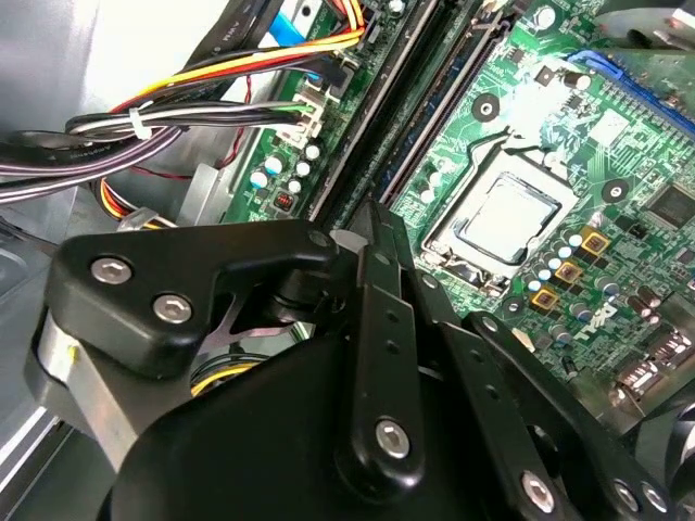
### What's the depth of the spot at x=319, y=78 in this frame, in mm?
About 165mm.

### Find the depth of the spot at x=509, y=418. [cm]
About 8.1cm.

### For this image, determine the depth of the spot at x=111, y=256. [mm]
About 77mm.

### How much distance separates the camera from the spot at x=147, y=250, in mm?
About 83mm.

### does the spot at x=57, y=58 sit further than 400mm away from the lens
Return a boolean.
False

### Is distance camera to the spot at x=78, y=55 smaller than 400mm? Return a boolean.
True

